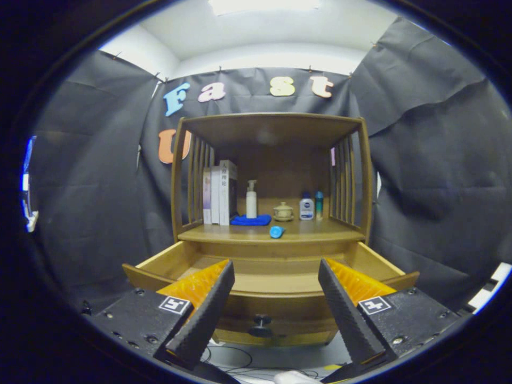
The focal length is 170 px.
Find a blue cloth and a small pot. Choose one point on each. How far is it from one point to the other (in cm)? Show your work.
Blue cloth: at (262, 220), depth ≈ 62.9 cm
Small pot: at (283, 212), depth ≈ 69.5 cm
Gap in the image plane ≈ 8.5 cm
Depth gap = 69.5 − 62.9 = 6.6 cm
Straight-line distance = √(gap in the image plane² + depth gap²) = √(8.5² + 6.6²) = 10.8 cm
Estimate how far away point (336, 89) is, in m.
1.117
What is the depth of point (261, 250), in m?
0.530
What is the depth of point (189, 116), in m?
1.041
